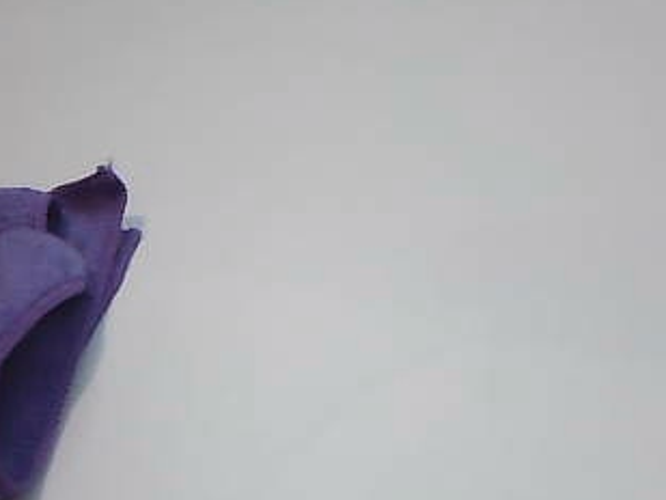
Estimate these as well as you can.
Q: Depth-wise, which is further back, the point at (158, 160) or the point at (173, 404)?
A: Of the point at (158, 160) and the point at (173, 404), the more distant from the viewpoint is the point at (158, 160).
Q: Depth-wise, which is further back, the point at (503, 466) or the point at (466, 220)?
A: Of the point at (503, 466) and the point at (466, 220), the more distant from the viewpoint is the point at (466, 220).
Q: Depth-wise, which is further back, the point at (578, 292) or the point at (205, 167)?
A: Of the point at (578, 292) and the point at (205, 167), the more distant from the viewpoint is the point at (205, 167).
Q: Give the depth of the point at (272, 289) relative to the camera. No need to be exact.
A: The point at (272, 289) has a depth from the camera of 307 mm.
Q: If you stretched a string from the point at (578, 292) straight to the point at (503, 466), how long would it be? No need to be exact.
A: A string stretched from the point at (578, 292) to the point at (503, 466) would measure 69 mm.
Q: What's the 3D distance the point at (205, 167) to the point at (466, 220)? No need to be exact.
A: Between the point at (205, 167) and the point at (466, 220), the distance is 106 mm.
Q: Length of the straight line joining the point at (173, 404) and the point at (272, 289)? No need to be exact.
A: The segment joining the point at (173, 404) and the point at (272, 289) has a length of 53 mm.
